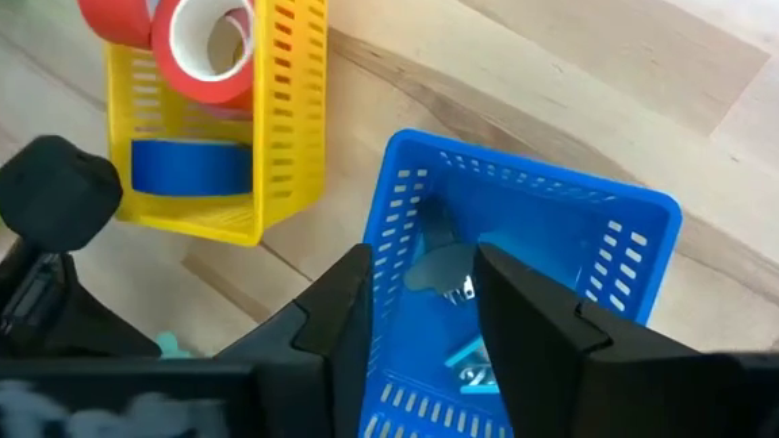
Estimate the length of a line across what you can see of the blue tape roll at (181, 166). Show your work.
Physical size ≈ 2.7 cm
Opposite edges: (192, 139), (192, 196)
Size in the image = 196 − 139 = 57 px
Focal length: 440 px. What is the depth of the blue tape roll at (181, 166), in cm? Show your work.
Depth = focal length × physical size / size in the image = 440 × 2.7 / 57 = 20.8 cm
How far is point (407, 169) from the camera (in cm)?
19.9
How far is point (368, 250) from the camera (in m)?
0.100
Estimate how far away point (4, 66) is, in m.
0.308
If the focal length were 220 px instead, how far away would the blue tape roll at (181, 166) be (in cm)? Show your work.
Depth = focal length × physical size / size in the image = 220 × 2.7 / 57 = 10.4 cm
